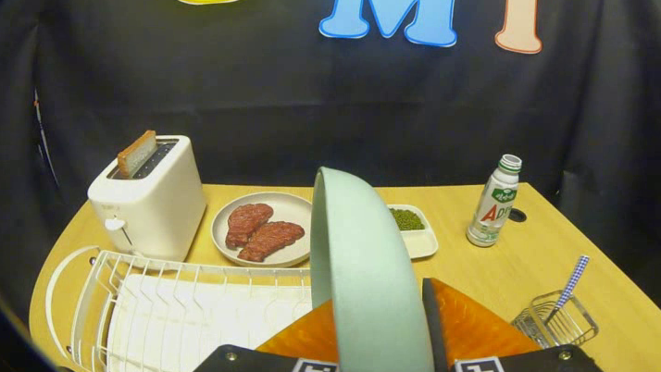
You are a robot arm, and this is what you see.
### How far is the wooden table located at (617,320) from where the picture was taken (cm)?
28.9

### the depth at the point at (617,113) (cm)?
58.7

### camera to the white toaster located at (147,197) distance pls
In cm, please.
34.6

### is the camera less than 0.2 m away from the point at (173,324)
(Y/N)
N.

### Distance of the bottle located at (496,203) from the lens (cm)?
45.6

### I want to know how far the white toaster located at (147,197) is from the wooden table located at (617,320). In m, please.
0.756

